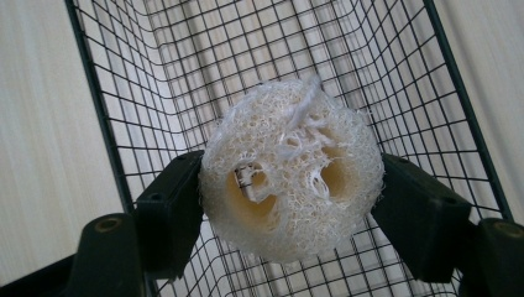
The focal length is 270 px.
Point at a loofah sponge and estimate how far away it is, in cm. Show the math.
Location: (292, 172)
Endpoints: (233, 243), (343, 107)
Apparent size = √((343 - 233)² + (243 - 107)²) = 175 px
Real size ≈ 4.9 cm
Depth = focal length × real size / apparent size = 270 × 4.9 / 175 = 7.6 cm
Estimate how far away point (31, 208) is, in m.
0.204
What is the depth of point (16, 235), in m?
0.204
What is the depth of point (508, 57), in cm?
17.7
